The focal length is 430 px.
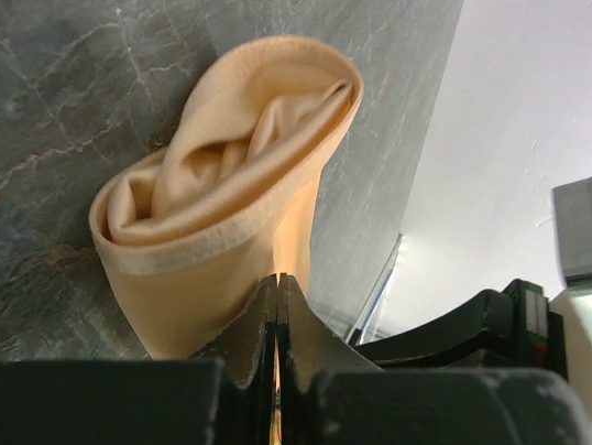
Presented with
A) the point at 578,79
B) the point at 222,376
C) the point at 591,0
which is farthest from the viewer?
the point at 578,79

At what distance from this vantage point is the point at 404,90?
359 millimetres

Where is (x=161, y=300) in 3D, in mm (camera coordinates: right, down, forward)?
(-35, 20, 110)

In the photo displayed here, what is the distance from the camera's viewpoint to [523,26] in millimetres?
493

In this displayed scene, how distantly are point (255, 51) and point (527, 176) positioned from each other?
1.893ft

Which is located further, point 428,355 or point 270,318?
point 428,355

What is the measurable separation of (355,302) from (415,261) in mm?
286

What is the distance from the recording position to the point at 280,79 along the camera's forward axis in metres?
0.129

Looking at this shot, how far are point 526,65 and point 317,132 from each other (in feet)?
1.631

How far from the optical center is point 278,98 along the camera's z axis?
13.0 centimetres

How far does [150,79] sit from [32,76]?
0.096 ft

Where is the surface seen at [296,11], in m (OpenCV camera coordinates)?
(0.000, -0.073, 0.149)

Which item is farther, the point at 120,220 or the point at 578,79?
the point at 578,79

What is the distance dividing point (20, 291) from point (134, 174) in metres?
0.035

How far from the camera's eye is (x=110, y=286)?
11.0 cm

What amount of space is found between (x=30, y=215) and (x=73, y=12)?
0.126 feet

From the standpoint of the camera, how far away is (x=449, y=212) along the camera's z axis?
686mm

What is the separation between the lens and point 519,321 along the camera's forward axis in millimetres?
149

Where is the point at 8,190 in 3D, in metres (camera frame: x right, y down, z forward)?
(-0.052, -0.006, 0.076)

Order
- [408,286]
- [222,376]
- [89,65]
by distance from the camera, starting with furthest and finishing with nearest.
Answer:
[408,286]
[89,65]
[222,376]

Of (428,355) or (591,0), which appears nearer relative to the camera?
(428,355)

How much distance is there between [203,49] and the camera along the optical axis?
0.367 feet

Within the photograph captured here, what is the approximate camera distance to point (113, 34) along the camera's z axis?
8.5 centimetres
